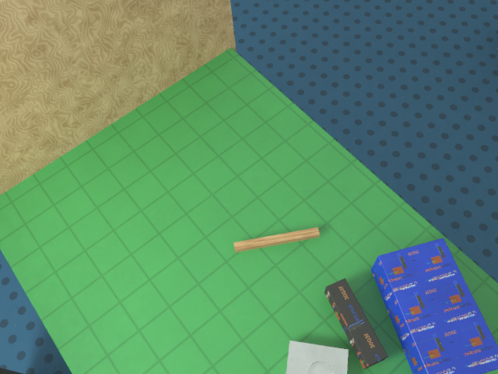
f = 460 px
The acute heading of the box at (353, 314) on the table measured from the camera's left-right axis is 67 deg.
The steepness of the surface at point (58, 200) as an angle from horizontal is 0 deg.
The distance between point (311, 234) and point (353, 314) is 12.9 centimeters.
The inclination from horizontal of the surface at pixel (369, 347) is 0 deg.
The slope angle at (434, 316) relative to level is 0 deg.
